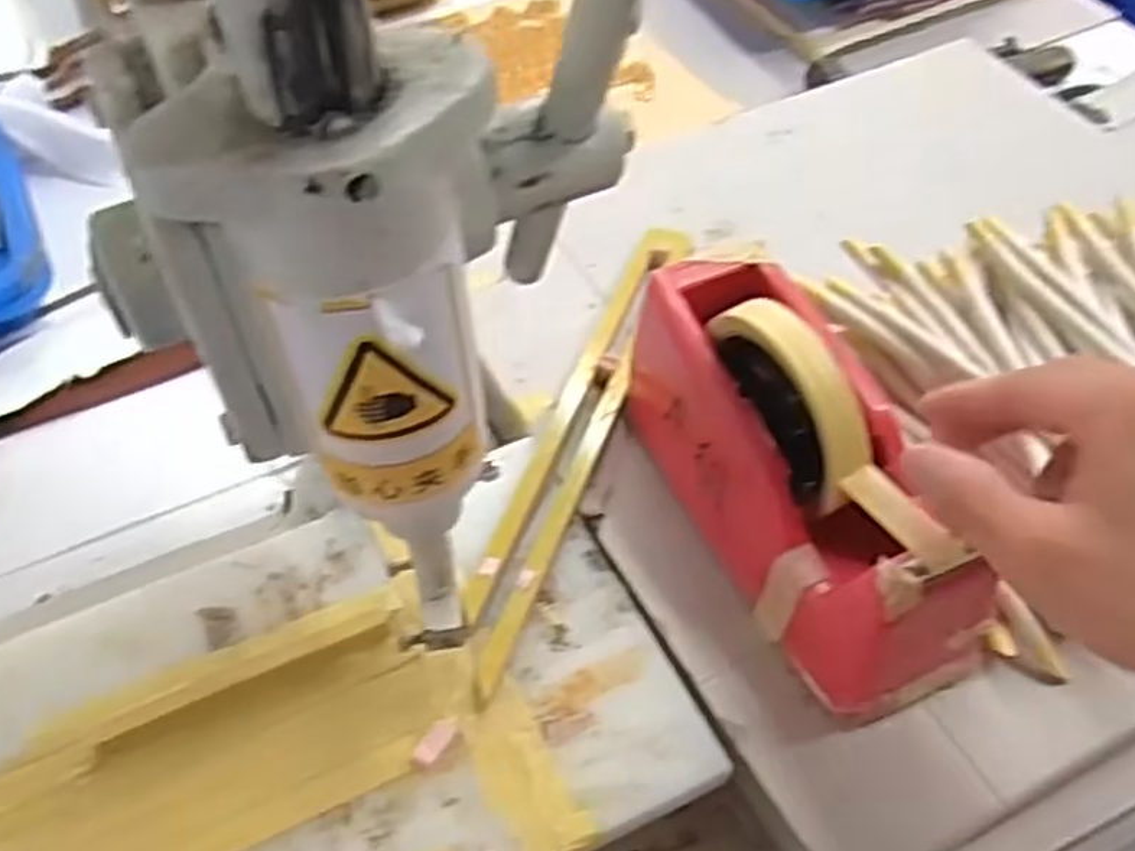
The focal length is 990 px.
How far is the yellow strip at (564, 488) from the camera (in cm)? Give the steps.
Edges: (670, 231), (470, 697)
True size ≈ 26.3 cm
Size in the image = √((670 − 470)² + (697 − 231)²) = 507 px
Distance from the camera = focal length × true size ÷ size in the image = 990 × 26.3 ÷ 507 = 51.4 cm
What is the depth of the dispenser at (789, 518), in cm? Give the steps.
Edges: (661, 268), (946, 687)
True size ≈ 22.2 cm
Size in the image = √((946 − 661)² + (687 − 268)²) = 507 px
Distance from the camera = focal length × true size ÷ size in the image = 990 × 22.2 ÷ 507 = 43.3 cm
